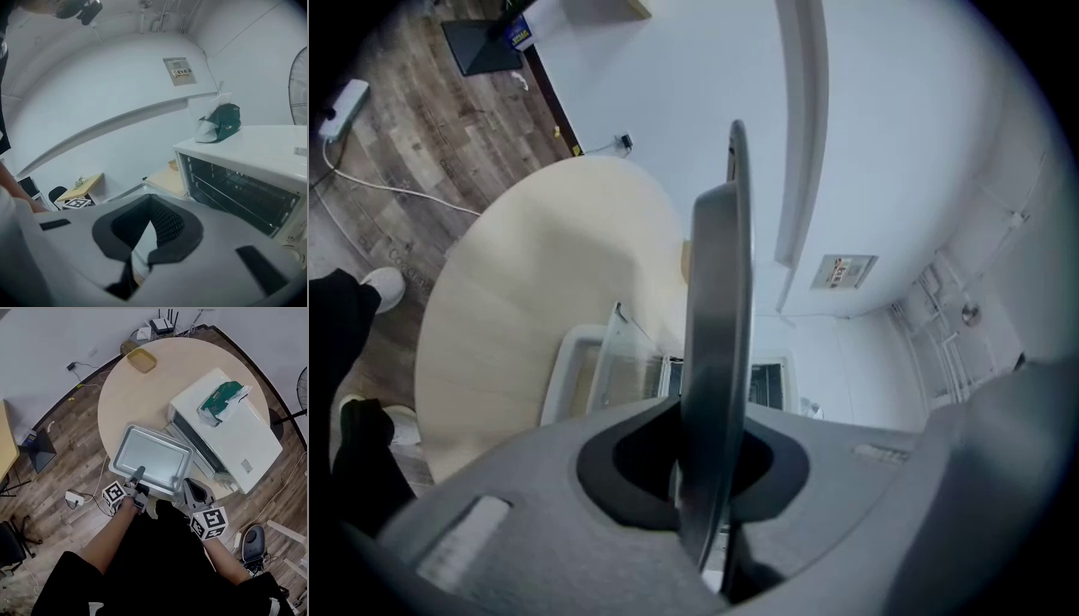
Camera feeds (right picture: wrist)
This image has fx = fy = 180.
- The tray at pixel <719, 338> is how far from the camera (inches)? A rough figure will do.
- roughly 3 in
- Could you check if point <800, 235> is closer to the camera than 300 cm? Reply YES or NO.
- YES
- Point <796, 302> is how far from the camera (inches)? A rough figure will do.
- roughly 67 in
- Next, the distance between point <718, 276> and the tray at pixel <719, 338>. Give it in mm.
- roughly 24 mm
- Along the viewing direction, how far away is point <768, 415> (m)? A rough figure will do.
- roughly 0.07 m
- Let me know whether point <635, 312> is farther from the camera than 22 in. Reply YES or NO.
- NO
